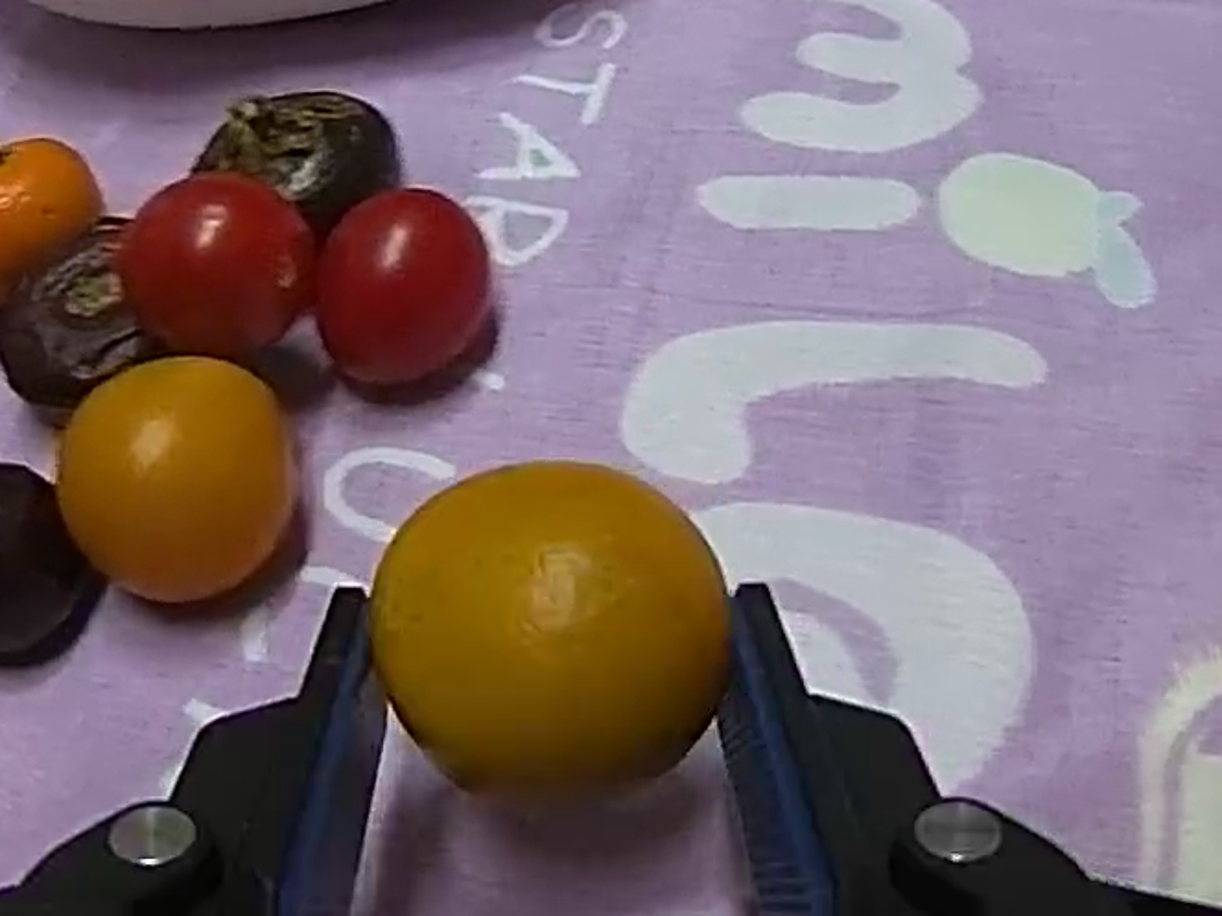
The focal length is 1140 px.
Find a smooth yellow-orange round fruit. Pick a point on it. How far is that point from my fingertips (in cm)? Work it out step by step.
Where the fingertips would meet: pixel (570, 647), depth ~ 12.9 cm
Smooth yellow-orange round fruit: pixel (553, 625), depth ~ 10.0 cm
Forward = object depth - fingertip depth = 10.0 - 12.9 = -2.9 cm
Right of the fingertips ~ -0.2 cm
Down from the fingertips ~ -1.0 cm
Total distance = sqrt(forward**2 + right**2 + down**2) = sqrt((-2.9)**2 + (-0.2)**2 + (-1.0)**2) = 3.1 cm
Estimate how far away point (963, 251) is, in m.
0.191
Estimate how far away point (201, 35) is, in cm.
27.0
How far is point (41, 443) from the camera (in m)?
0.190
